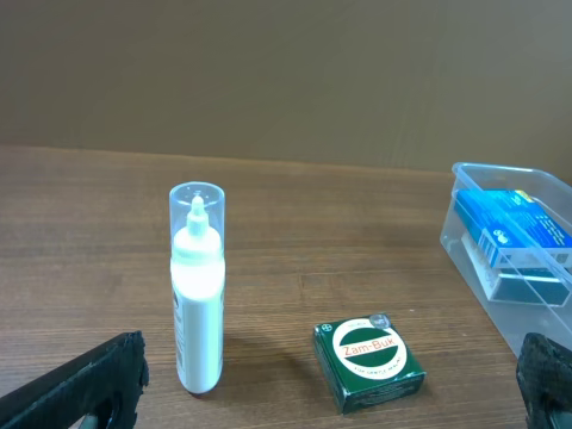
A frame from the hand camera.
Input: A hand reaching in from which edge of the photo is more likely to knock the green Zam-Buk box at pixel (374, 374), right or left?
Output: right
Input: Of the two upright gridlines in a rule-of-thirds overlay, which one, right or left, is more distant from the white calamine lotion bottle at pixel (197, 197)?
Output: right
